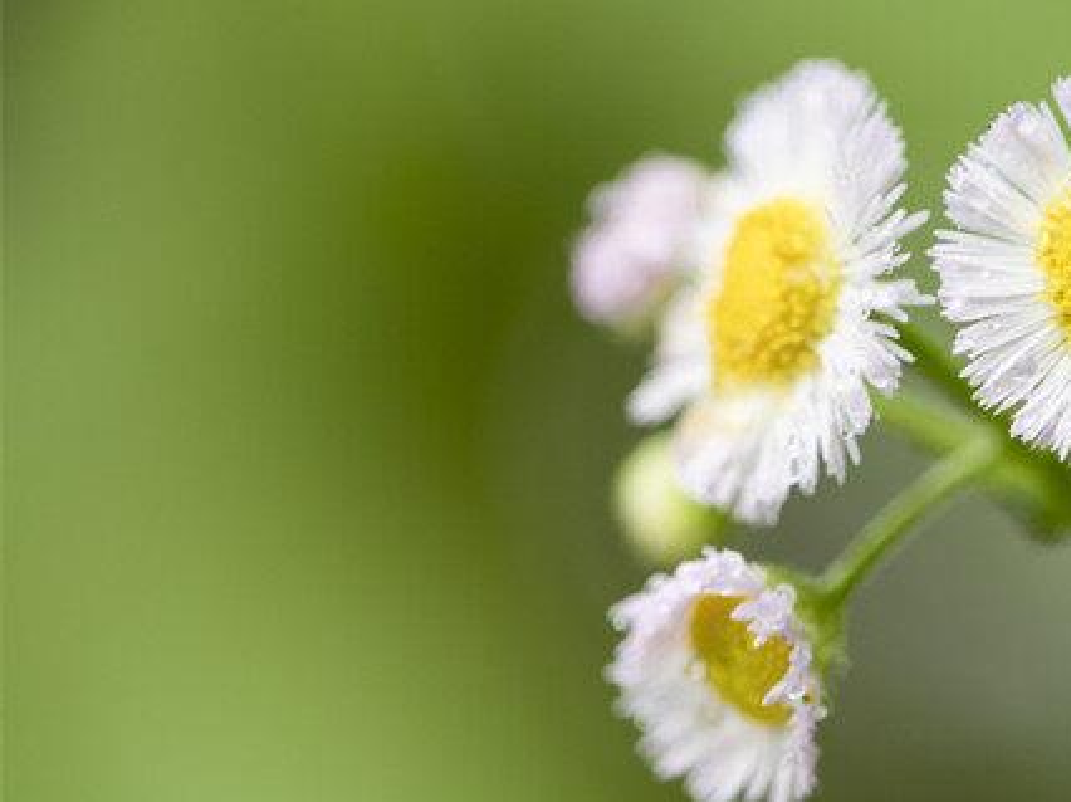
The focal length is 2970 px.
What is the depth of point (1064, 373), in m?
0.12
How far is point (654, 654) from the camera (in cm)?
13.1
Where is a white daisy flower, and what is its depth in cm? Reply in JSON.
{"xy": [785, 297], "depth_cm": 13.1}
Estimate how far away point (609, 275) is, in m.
0.15
